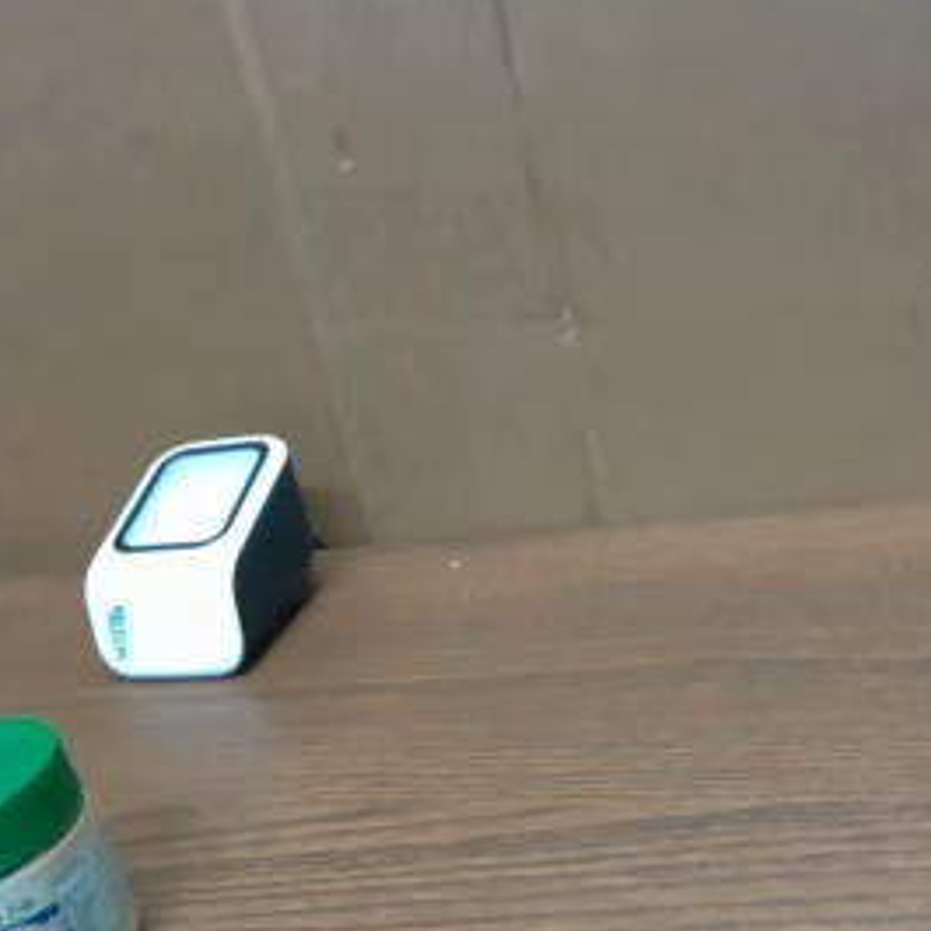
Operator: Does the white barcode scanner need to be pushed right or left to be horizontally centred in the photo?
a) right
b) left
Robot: a) right
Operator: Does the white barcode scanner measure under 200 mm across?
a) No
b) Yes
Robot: b) Yes
